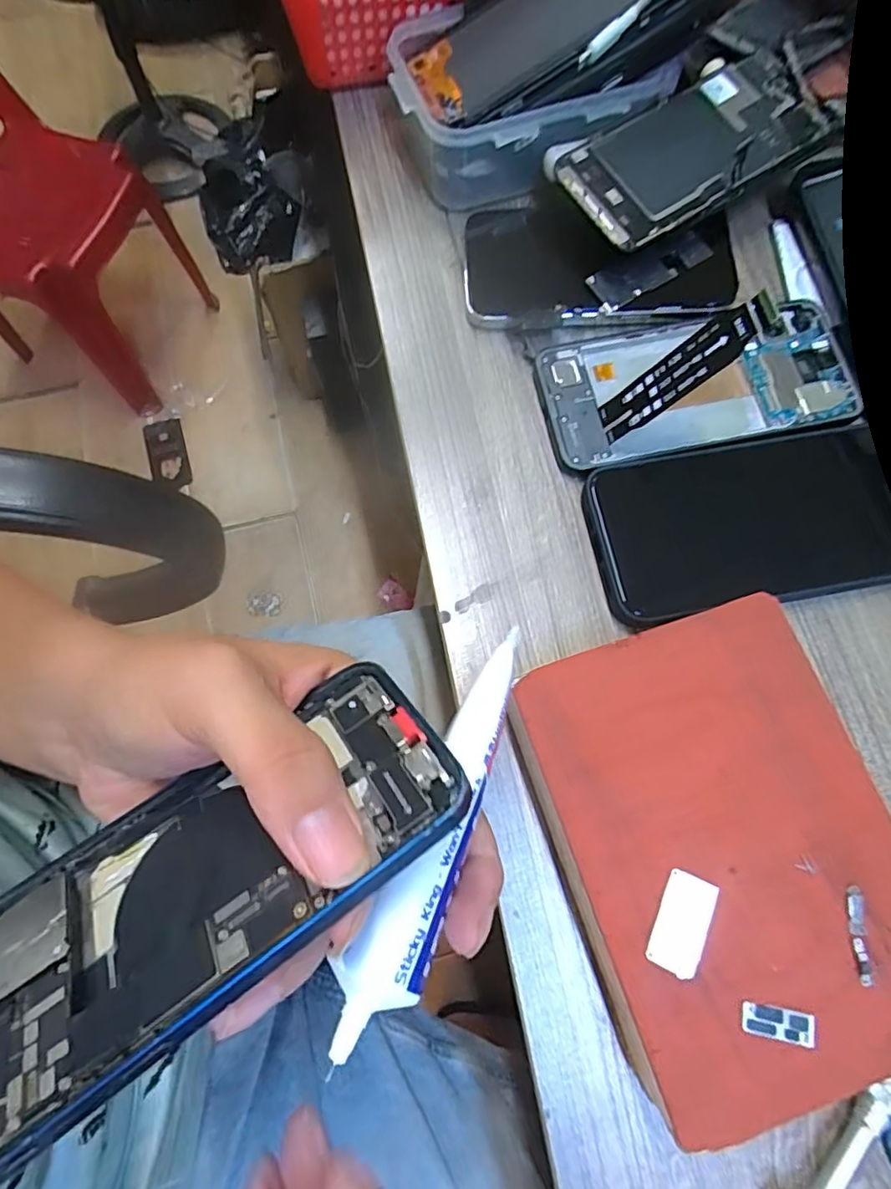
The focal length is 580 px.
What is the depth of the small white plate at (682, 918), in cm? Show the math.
Endpoints: (698, 876), (668, 973)
Real size ~ 3.4 cm
Size in pixels = sqrt((698 - 668)**2 + (973 - 876)**2) = 102 px
Distance = focal length * real size / size in pixels = 580 * 3.4 / 102 = 19.3 cm
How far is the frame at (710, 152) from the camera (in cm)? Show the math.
Endpoints: (585, 215), (807, 93)
Real size ~ 13.4 cm
Size in pixels = sqrt((807 - 585)**2 + (215 - 93)**2) = 253 px
Distance = focal length * real size / size in pixels = 580 * 13.4 / 253 = 30.7 cm
